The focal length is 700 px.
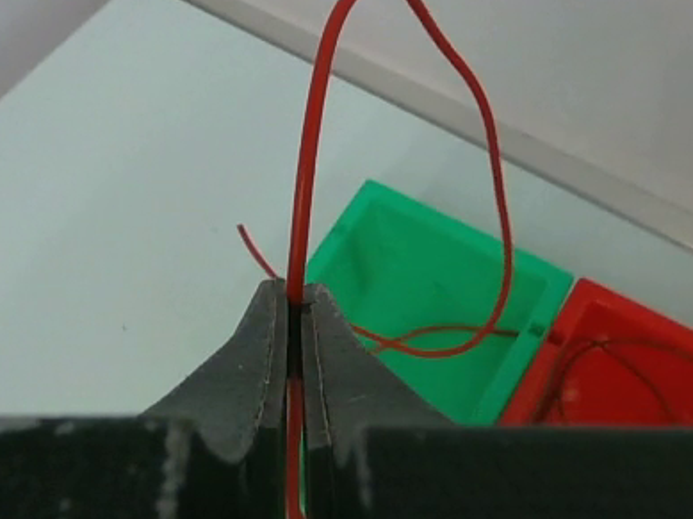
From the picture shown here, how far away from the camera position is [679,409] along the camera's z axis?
0.361 m

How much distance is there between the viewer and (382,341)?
0.417 meters

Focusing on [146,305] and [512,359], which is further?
[146,305]

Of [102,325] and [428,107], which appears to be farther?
[428,107]

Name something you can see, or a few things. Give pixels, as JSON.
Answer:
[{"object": "red cable", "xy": [321, 88]}]

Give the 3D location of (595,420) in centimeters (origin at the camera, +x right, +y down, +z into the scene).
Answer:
(13.1, 8.4, 38.0)

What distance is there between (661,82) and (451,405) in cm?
20.9

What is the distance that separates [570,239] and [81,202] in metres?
0.348

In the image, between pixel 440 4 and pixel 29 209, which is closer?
pixel 440 4

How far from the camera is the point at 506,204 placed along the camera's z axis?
1.503 ft

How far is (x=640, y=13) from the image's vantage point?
1.141 feet

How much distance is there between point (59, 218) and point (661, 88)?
411 millimetres

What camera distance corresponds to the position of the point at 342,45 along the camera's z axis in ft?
1.802

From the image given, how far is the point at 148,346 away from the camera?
449mm

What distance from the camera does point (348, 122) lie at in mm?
507

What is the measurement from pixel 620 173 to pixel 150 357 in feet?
1.072

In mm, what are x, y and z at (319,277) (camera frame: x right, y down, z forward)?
(-15, 9, 375)

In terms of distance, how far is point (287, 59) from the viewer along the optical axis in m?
0.545
